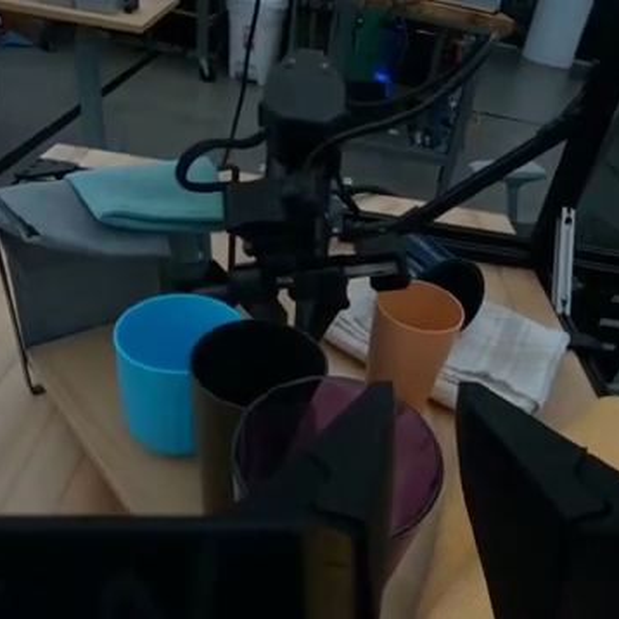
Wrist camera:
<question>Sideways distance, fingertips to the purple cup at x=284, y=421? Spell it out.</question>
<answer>Left: six centimetres.</answer>
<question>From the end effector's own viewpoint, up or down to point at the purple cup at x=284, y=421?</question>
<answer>Down.</answer>
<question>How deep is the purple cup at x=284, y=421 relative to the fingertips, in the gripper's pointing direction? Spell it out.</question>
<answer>Fourteen centimetres.</answer>
